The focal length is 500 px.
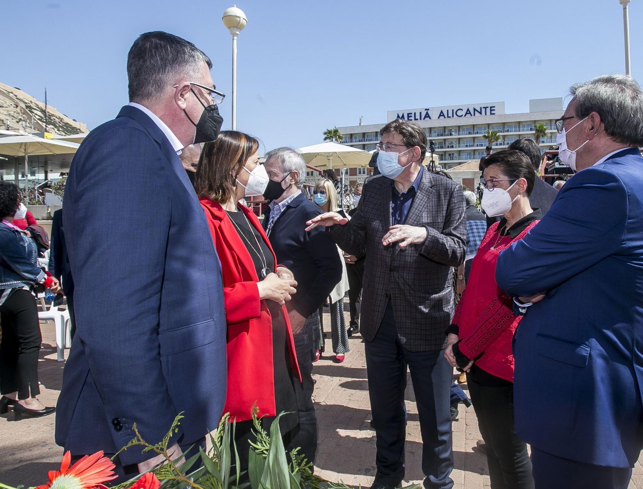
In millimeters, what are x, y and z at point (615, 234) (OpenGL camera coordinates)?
(899, 32, -1499)

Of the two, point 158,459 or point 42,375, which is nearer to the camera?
point 158,459

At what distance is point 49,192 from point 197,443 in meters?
22.8

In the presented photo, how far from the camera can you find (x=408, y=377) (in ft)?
18.4

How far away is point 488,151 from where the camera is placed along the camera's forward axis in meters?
4.30

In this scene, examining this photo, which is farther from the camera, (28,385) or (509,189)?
(28,385)

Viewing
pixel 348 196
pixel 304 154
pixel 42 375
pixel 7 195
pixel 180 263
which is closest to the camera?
pixel 180 263

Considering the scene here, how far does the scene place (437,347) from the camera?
2.71m

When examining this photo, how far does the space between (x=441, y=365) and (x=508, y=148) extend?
51.4 inches

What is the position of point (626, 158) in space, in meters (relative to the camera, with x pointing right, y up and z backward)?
(1.01, 0.29, -1.63)

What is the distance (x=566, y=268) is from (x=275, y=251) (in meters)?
1.82

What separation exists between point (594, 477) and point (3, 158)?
71.2 ft

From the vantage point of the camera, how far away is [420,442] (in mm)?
3879

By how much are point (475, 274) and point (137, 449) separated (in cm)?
168

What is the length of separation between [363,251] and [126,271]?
180 cm

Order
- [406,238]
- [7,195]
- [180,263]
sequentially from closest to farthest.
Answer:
[180,263]
[406,238]
[7,195]

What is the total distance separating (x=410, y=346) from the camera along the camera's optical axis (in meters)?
2.70

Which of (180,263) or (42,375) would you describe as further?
(42,375)

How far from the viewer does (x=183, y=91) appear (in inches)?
66.8

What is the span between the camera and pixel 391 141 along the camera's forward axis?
2.88 metres

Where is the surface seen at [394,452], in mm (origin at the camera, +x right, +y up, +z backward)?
(424, -1205, -2896)

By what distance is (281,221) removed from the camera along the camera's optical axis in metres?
3.05

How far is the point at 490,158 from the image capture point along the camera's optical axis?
2.65m
